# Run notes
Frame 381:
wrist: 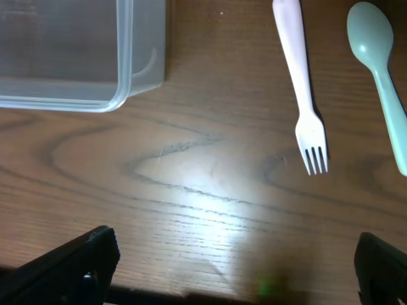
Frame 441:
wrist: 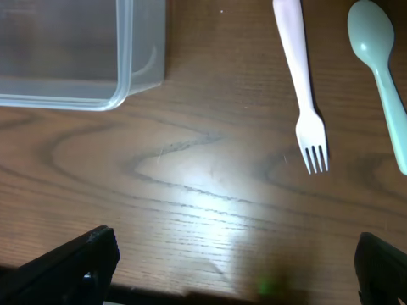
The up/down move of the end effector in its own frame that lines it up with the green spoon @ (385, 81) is 2.9 centimetres up.
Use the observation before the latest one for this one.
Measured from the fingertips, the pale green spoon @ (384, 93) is 21.1 centimetres away.
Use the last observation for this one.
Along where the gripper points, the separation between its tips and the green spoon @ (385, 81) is 16.6 centimetres.
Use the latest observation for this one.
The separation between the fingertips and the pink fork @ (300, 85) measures 18.3 centimetres.
